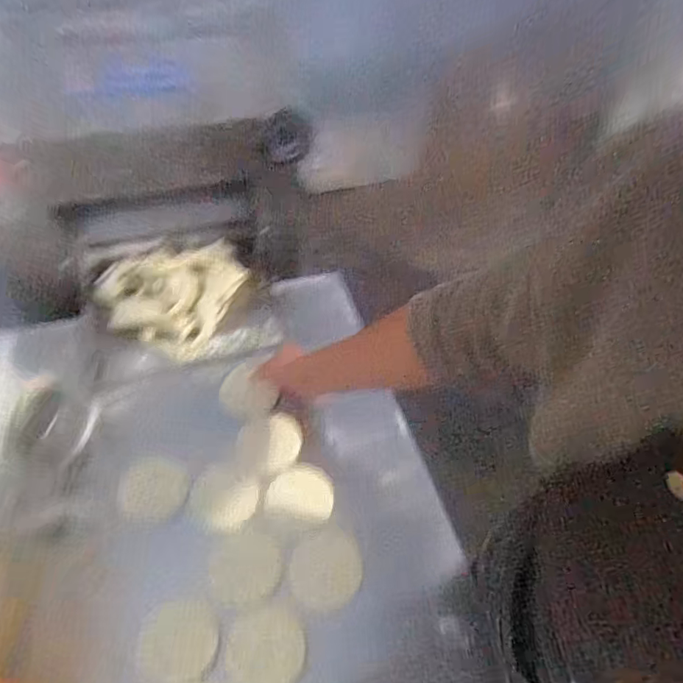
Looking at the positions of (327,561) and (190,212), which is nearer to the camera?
(327,561)

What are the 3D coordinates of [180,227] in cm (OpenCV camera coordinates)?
(-35.2, -24.9, 110.3)

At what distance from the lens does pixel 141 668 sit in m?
0.609

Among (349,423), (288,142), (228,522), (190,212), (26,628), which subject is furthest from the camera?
(190,212)

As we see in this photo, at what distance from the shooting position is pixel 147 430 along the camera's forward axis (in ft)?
2.637

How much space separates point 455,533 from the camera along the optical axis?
718mm

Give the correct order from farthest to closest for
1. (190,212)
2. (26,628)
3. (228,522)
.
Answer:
(190,212) > (228,522) > (26,628)

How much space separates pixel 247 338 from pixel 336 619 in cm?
47.1

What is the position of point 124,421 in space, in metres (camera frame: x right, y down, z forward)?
(-0.345, 0.127, 0.802)

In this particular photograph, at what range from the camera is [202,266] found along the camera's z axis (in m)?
0.954

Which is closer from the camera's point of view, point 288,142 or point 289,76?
point 289,76

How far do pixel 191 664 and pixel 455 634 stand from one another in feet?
1.096

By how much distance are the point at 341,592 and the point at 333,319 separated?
1.447ft

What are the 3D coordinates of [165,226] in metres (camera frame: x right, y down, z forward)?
(-0.376, -0.247, 1.081)

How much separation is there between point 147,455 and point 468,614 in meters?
0.520

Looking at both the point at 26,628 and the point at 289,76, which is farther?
the point at 289,76

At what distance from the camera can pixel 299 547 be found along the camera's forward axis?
2.318ft

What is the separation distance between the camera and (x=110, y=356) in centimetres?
83.2

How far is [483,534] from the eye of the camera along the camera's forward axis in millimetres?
708

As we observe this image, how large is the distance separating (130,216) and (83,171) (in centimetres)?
14.3

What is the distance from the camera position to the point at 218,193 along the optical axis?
102.6cm

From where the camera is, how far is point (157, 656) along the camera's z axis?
619mm

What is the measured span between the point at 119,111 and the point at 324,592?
0.777 meters
